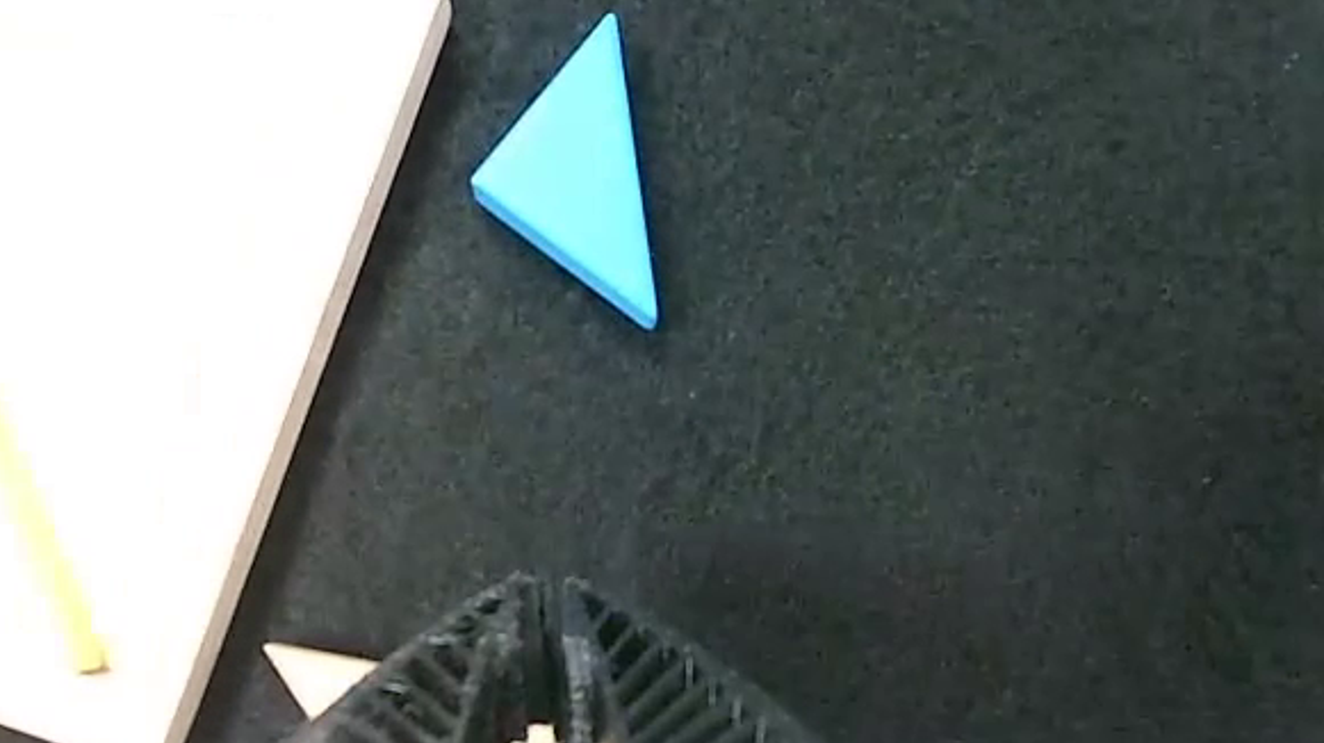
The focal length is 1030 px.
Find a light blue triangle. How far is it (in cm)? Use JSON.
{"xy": [582, 167], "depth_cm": 15.2}
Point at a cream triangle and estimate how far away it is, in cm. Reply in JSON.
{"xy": [322, 678], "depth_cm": 14.5}
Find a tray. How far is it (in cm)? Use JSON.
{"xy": [162, 281], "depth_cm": 14.9}
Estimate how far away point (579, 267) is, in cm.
15.2
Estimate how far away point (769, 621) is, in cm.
15.5
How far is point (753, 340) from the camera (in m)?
0.16
